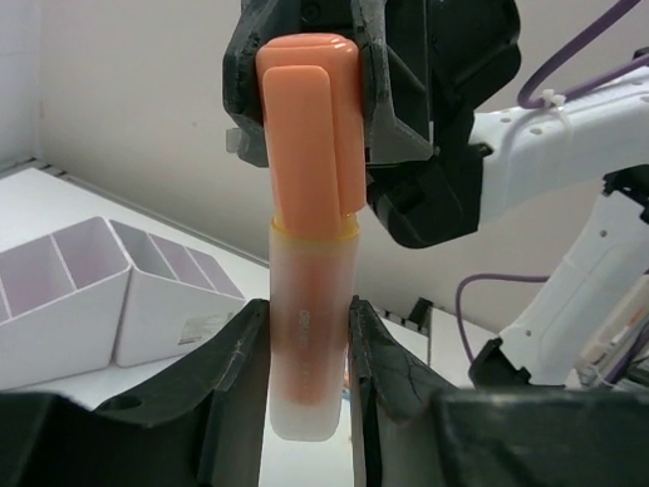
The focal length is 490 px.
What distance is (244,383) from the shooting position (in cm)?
9.7

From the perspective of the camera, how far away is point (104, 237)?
0.49 meters

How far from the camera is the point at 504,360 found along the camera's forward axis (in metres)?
0.50

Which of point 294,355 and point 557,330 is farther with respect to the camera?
point 557,330

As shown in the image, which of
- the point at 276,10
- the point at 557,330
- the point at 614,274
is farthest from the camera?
the point at 557,330

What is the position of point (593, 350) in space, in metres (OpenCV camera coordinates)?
(0.451, 0.180, 0.810)

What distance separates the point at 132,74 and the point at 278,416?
0.76 m

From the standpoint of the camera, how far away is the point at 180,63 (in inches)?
29.88

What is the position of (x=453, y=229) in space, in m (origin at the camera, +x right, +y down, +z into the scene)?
(0.077, -0.009, 0.294)

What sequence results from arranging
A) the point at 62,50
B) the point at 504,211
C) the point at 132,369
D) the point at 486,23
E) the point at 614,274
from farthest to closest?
the point at 62,50
the point at 132,369
the point at 614,274
the point at 504,211
the point at 486,23

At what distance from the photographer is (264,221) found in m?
0.85

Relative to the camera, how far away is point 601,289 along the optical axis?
0.43 meters

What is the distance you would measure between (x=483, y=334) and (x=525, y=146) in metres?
0.59

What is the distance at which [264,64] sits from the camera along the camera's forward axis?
0.10 metres

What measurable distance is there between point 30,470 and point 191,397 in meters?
0.04

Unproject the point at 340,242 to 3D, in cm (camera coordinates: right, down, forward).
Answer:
(0.4, 0.0, 12.5)

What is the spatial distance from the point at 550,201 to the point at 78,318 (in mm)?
656

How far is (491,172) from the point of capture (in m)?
0.30

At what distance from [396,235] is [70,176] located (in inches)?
29.26

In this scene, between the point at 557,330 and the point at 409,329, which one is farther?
the point at 409,329

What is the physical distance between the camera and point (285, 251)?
127mm

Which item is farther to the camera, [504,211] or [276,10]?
[504,211]

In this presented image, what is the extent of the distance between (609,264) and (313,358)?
1.244 ft
